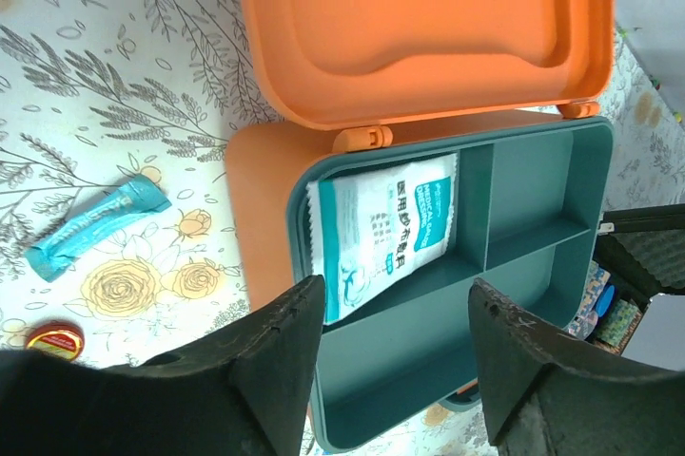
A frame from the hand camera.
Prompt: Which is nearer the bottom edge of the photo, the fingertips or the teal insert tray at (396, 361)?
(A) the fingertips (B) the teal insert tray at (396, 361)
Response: (B) the teal insert tray at (396, 361)

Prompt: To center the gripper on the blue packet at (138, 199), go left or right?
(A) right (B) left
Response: (B) left

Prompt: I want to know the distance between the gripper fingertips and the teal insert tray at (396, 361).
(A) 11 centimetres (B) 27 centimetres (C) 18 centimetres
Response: (A) 11 centimetres

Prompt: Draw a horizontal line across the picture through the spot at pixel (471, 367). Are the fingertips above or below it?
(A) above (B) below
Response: (A) above

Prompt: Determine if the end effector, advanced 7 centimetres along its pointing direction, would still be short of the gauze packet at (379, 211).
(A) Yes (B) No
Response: (B) No

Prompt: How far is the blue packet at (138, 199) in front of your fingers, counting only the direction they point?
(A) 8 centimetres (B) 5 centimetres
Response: (A) 8 centimetres

